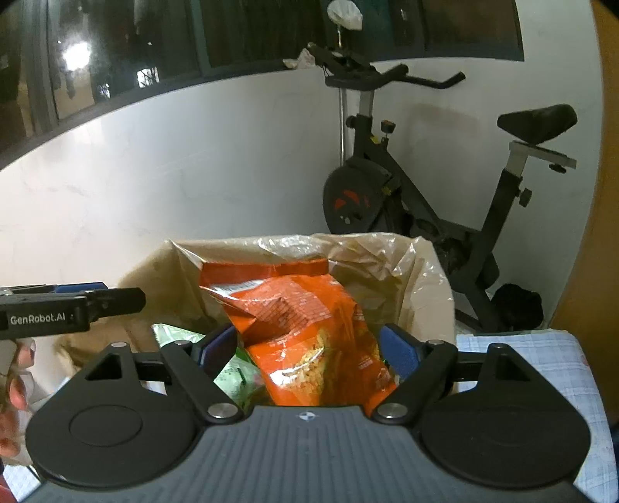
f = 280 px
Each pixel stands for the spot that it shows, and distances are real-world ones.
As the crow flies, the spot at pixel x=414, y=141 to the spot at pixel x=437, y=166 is 0.15 meters.
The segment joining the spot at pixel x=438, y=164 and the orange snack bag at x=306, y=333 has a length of 1.16 meters.
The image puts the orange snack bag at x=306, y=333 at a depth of 0.11 meters.
